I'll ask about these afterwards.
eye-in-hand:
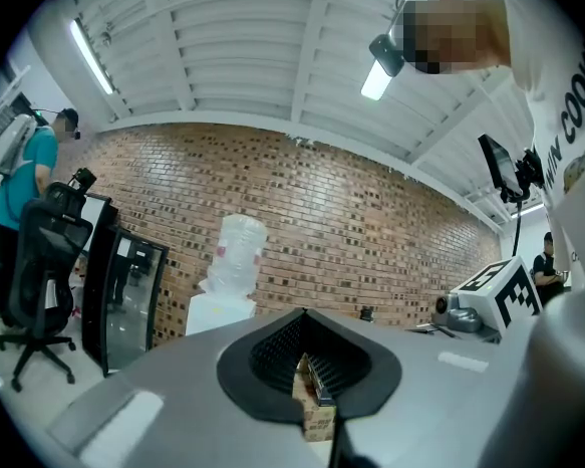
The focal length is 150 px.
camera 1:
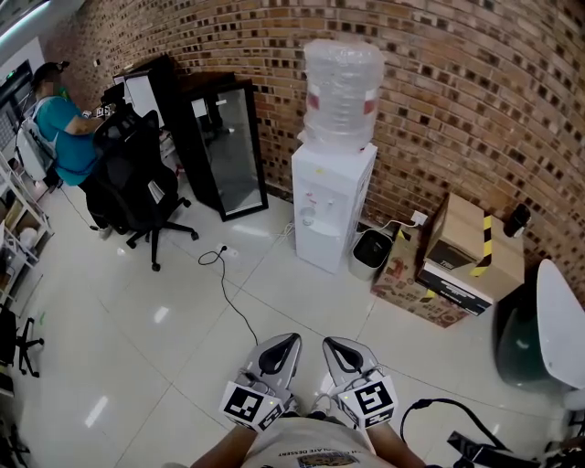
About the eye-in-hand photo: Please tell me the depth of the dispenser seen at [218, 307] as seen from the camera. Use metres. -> About 0.60m
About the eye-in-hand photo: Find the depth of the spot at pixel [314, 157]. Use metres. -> About 1.39m
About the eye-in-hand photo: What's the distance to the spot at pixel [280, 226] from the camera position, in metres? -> About 1.16m
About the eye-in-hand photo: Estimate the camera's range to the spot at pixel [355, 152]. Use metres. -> About 1.50m
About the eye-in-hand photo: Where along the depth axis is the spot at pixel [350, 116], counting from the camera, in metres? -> About 1.46m
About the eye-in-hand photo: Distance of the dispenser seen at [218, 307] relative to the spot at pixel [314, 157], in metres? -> About 1.45m
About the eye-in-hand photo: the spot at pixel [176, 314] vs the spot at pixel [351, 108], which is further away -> The spot at pixel [351, 108]
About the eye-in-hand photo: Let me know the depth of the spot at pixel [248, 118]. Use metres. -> About 1.45m
